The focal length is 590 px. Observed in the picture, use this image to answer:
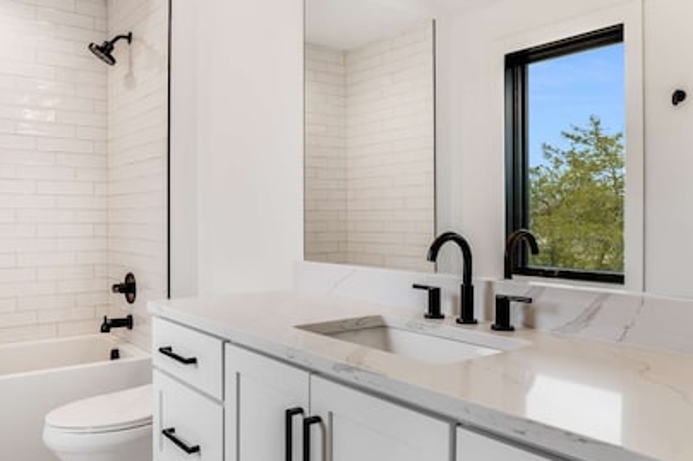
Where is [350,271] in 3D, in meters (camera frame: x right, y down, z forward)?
(0.01, 0.14, 1.99)

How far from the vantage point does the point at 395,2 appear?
73.3 inches

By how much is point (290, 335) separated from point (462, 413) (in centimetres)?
55

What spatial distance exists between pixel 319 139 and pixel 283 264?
1.69 feet

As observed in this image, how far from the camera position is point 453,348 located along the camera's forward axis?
4.70 ft

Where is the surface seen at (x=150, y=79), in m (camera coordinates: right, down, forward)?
(-1.04, -0.80, 3.03)

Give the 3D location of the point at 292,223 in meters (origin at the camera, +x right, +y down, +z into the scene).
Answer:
(-0.21, -0.03, 2.28)

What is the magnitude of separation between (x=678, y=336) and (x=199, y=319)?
111 centimetres

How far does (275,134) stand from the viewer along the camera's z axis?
236 centimetres

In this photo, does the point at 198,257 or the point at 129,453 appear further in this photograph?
the point at 198,257

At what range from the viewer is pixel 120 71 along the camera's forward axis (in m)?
3.33

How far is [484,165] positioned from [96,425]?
161 cm

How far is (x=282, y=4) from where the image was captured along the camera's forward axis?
2.31m

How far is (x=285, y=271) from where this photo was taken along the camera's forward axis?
230 cm

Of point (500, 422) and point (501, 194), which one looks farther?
point (501, 194)

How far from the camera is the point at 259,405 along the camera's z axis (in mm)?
1317

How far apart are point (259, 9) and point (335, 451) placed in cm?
192

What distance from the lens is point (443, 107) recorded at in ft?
5.59

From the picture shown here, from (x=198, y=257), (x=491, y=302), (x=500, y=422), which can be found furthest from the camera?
(x=198, y=257)

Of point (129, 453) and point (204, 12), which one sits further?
point (204, 12)

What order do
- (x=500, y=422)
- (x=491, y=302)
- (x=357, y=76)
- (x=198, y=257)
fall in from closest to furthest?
(x=500, y=422) < (x=491, y=302) < (x=357, y=76) < (x=198, y=257)

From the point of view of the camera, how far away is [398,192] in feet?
6.17

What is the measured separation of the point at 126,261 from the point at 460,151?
233 cm
